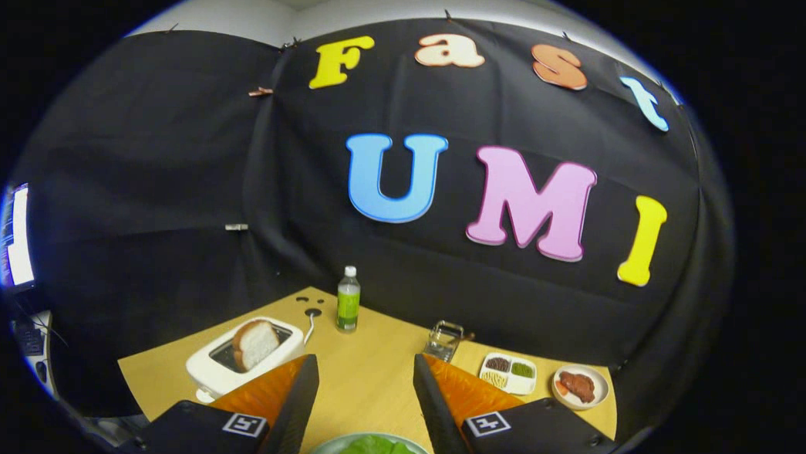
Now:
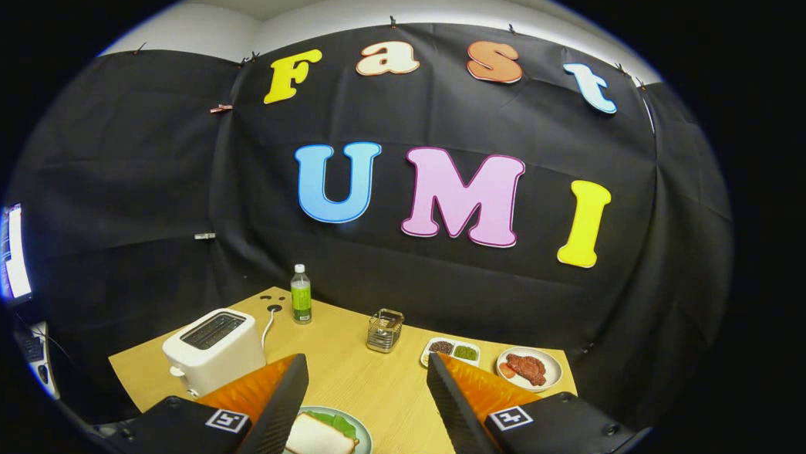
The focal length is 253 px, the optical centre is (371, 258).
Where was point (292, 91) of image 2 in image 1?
[343, 76]
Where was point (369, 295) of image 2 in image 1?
[417, 302]
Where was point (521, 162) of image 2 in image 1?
[593, 172]
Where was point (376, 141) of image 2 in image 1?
[442, 135]
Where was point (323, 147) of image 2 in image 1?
[380, 136]
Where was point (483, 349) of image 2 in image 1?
[538, 366]
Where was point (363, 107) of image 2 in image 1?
[424, 98]
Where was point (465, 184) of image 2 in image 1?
[538, 190]
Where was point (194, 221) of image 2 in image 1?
[225, 211]
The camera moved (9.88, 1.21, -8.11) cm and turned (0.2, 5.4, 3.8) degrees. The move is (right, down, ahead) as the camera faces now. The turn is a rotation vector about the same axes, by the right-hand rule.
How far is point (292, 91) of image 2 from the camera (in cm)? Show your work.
Match in image 1: (343, 76)
Lens distortion: too large to triangulate
Estimated depth ≈ 76.8 cm
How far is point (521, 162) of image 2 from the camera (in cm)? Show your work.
Match in image 1: (593, 172)
Lens distortion: too large to triangulate
Estimated depth ≈ 58.0 cm
